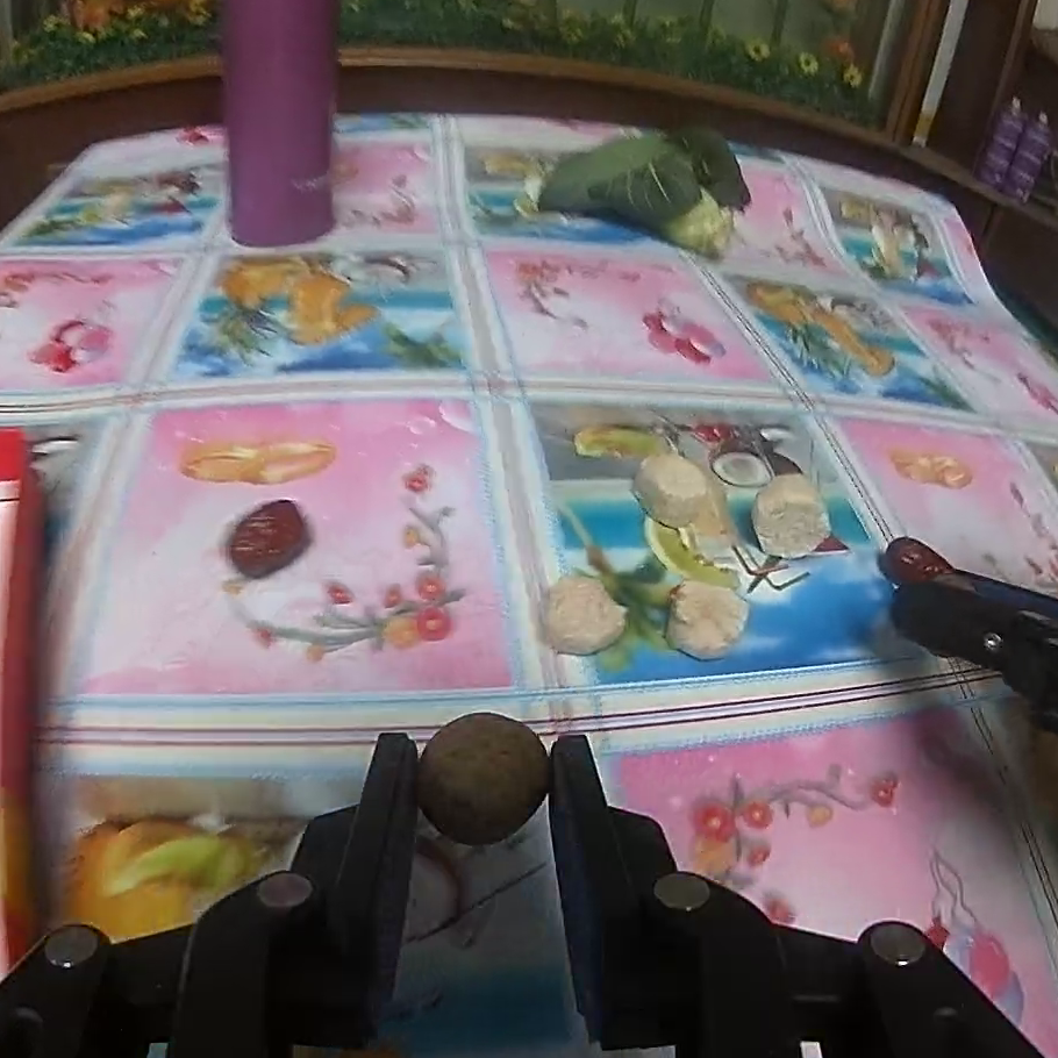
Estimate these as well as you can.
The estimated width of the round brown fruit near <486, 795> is 2cm.
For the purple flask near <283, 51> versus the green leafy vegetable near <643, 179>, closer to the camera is the purple flask.
